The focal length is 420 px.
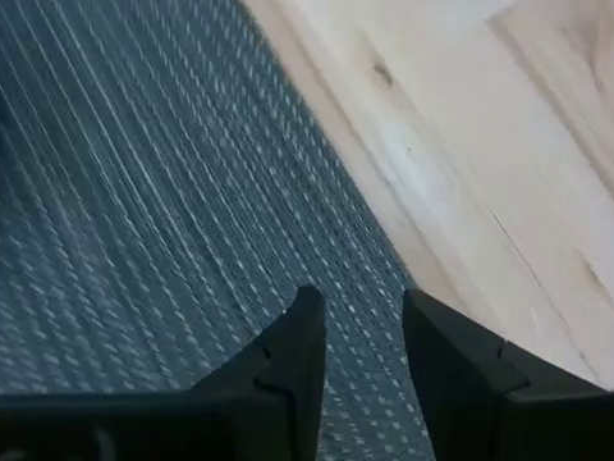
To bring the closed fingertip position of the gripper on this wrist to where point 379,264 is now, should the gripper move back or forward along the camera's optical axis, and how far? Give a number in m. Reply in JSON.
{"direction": "forward", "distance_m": 0.052}

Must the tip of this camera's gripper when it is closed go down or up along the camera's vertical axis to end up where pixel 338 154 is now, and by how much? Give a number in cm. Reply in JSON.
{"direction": "up", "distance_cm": 5.0}

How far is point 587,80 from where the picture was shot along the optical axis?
0.563ft

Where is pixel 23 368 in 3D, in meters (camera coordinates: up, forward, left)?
(-0.051, 0.158, 0.105)

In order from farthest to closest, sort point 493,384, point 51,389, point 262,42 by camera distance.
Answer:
1. point 262,42
2. point 51,389
3. point 493,384

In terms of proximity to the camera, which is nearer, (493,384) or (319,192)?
(493,384)

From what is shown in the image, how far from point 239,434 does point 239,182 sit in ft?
0.453

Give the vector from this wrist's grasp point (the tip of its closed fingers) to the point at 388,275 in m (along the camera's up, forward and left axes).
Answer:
(0.002, 0.052, -0.016)

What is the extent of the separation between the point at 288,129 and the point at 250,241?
4.8cm

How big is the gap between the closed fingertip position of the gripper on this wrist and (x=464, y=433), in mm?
43

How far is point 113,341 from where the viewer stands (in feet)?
0.520

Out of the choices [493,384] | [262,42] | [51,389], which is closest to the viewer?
[493,384]

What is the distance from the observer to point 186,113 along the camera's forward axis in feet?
0.567

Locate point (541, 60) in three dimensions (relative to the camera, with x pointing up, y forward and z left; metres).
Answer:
(0.072, 0.173, -0.100)

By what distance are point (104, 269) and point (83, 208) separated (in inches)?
1.02

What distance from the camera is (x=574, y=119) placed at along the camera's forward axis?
169 mm

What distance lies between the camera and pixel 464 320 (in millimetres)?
84

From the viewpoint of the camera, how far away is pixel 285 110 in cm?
17.2

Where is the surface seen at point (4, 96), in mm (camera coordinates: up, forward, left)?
(55, 176, 124)

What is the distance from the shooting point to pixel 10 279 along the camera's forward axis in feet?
0.536

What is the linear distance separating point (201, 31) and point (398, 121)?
0.091 metres

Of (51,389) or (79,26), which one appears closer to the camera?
(51,389)

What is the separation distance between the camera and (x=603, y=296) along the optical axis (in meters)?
0.157

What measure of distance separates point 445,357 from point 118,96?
0.533 ft

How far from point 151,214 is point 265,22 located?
94 millimetres

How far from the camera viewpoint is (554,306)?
6.16 inches
